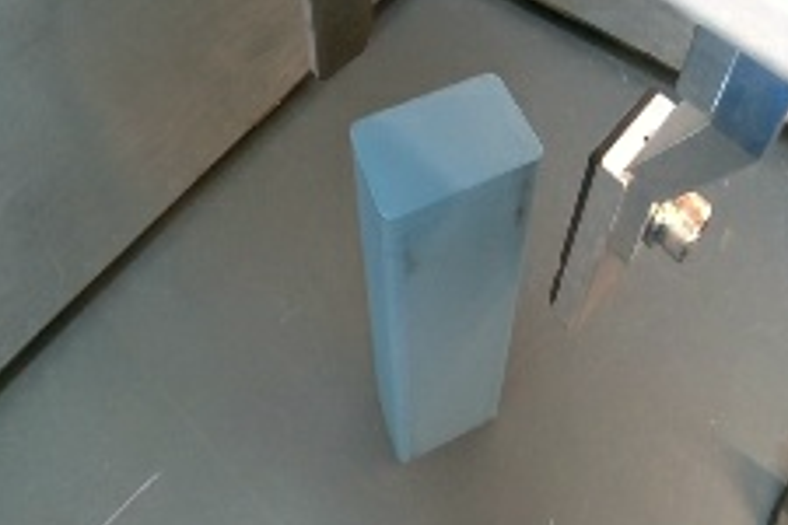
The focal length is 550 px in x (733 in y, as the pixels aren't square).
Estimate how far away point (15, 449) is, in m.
0.202
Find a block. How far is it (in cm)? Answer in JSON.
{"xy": [446, 180], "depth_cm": 12.4}
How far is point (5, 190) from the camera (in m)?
0.211
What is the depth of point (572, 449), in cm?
19.9
